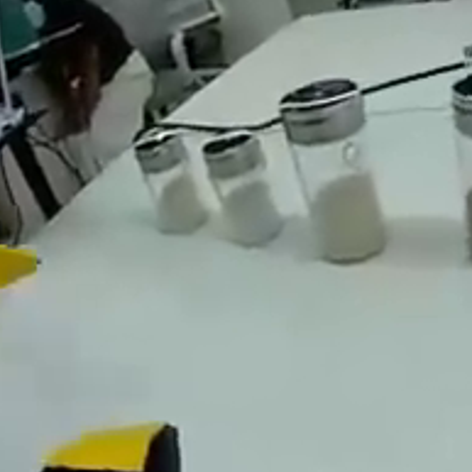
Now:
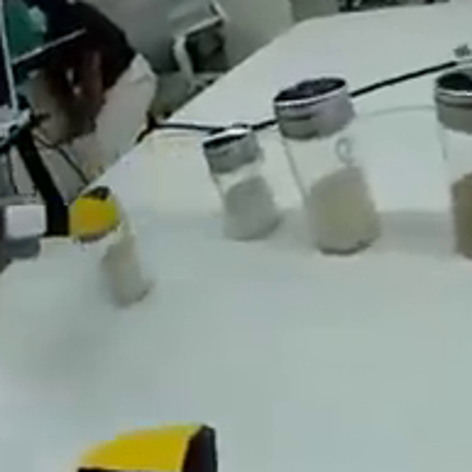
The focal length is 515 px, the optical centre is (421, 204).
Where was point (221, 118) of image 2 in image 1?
[223, 118]
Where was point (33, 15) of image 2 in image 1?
[28, 10]
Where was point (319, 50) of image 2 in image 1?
[320, 47]
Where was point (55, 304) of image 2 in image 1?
[49, 311]
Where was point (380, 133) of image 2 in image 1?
[388, 136]
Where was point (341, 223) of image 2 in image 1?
[347, 231]
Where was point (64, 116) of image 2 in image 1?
[60, 112]
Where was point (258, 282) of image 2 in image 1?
[261, 292]
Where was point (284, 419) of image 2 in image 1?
[292, 440]
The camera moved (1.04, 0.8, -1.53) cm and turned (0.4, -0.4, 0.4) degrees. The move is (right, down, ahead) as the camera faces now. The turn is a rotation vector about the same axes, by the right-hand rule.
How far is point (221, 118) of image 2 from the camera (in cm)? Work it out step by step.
In image 1: (223, 118)
Lens distortion: too large to triangulate
Depth ~ 69.0 cm
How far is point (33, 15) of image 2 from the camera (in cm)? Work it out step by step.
In image 1: (28, 10)
Lens distortion: too large to triangulate
Depth ~ 136.7 cm
